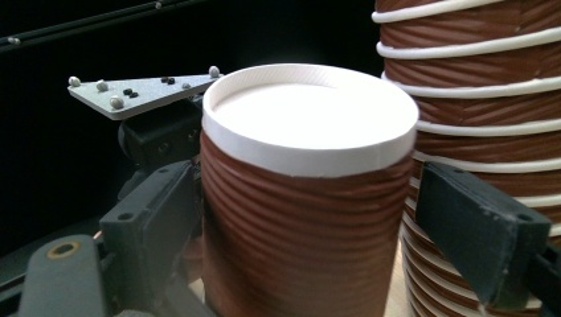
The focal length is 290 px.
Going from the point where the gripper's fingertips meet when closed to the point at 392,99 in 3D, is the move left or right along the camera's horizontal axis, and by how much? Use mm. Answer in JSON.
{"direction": "right", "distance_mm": 24}

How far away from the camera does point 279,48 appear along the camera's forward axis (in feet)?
4.17

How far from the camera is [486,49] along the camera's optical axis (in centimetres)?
8.9

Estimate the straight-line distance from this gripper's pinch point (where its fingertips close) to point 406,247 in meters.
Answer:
0.10

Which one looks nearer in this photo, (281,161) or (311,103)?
(281,161)

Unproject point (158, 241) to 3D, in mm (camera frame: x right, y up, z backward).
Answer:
(-29, -19, -67)

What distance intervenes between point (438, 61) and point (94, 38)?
121.2 centimetres

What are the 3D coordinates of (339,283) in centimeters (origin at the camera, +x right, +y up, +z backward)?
(1.5, -3.2, -7.2)

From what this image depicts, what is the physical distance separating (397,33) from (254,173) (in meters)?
0.09

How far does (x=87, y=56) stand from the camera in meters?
1.01

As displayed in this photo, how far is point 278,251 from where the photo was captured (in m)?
0.07

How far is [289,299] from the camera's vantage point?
7.2cm

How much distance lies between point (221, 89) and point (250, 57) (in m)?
1.23

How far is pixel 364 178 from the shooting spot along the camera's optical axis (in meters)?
0.06

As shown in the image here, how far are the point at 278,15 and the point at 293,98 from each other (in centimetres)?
129.2

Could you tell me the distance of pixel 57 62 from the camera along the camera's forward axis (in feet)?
3.21

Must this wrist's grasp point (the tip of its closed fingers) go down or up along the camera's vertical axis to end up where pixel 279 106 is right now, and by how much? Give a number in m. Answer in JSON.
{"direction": "up", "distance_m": 0.021}

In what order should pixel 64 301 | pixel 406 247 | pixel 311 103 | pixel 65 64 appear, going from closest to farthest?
pixel 64 301, pixel 311 103, pixel 406 247, pixel 65 64

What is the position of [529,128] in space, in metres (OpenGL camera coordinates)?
(0.083, 0.010, -0.094)

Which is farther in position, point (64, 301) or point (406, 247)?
point (406, 247)

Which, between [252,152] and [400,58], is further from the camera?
[400,58]

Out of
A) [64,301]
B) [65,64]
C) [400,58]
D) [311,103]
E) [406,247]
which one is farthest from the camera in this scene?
[65,64]

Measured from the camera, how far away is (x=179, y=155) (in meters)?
0.17

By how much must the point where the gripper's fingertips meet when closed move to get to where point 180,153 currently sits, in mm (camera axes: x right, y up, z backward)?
(-67, 9, -54)

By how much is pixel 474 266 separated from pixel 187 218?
7.8cm

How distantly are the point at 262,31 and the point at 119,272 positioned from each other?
4.254ft

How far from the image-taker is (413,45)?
10.8 cm
